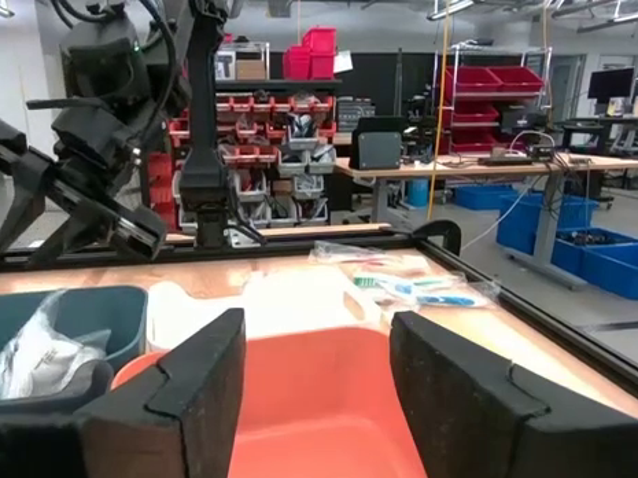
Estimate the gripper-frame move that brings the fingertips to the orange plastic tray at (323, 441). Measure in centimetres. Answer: right 3.1, down 21.9 and forward 18.8
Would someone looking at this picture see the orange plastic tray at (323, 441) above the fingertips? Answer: no
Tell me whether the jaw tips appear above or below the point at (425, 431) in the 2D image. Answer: above
